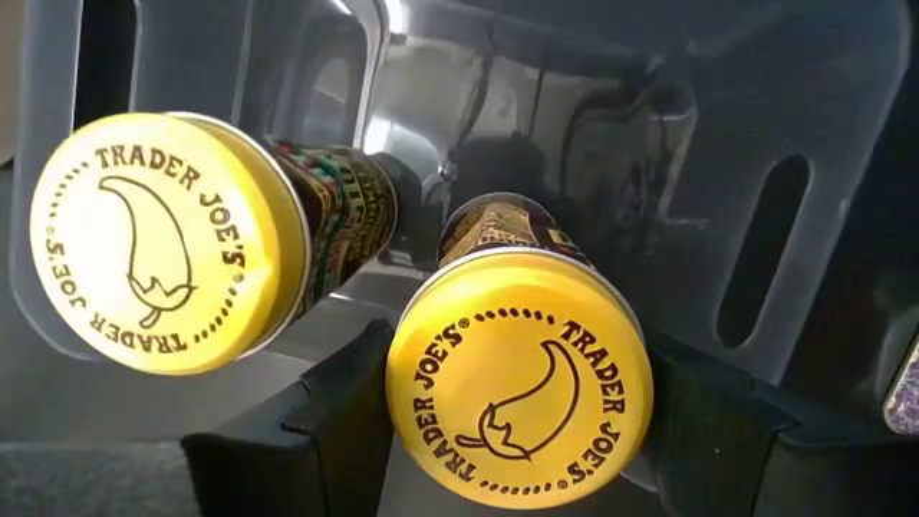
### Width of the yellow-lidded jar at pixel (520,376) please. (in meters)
0.047 m

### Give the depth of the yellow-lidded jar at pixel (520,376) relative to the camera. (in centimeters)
7.9 cm

